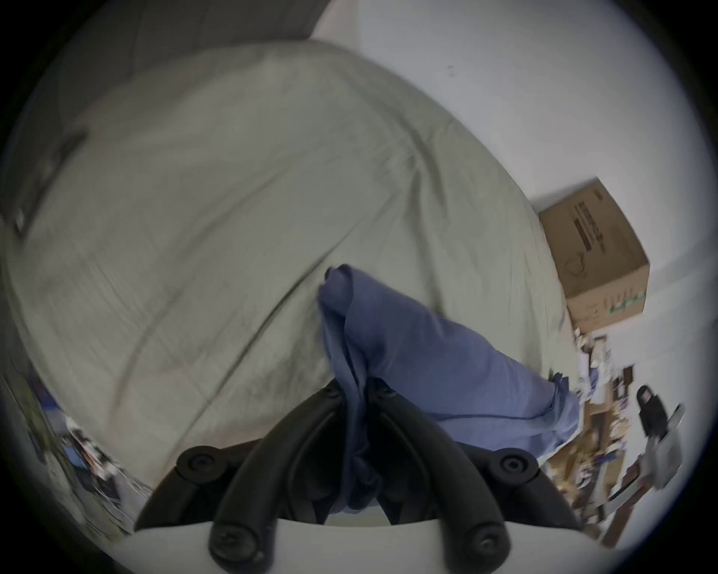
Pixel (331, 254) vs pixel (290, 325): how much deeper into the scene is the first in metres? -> About 0.032 m.
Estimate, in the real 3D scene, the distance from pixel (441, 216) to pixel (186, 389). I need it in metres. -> About 0.315 m.
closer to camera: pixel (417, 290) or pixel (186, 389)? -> Pixel (186, 389).
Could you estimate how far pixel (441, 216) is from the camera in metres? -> About 0.262 m.
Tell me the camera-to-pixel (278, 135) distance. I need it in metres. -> About 0.177 m.
